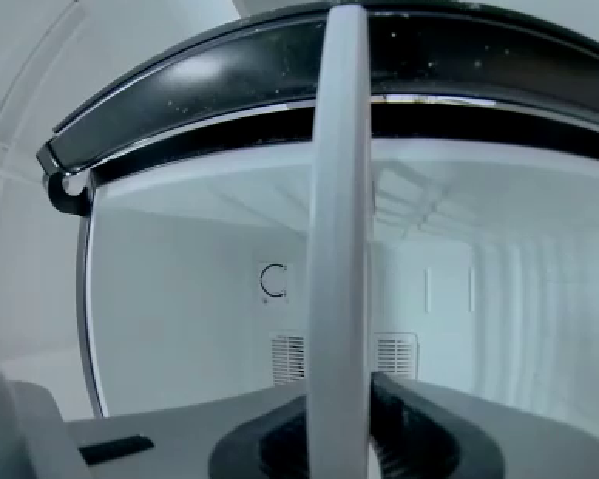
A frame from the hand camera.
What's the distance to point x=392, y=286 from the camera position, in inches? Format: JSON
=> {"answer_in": 10.6}
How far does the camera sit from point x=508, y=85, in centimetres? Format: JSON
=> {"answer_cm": 5.4}
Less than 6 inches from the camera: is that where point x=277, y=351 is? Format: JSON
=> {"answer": false}
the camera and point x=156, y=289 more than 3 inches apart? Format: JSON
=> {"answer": true}
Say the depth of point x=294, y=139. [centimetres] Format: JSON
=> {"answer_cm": 10.4}
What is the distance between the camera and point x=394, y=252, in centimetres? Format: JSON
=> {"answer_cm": 27.2}
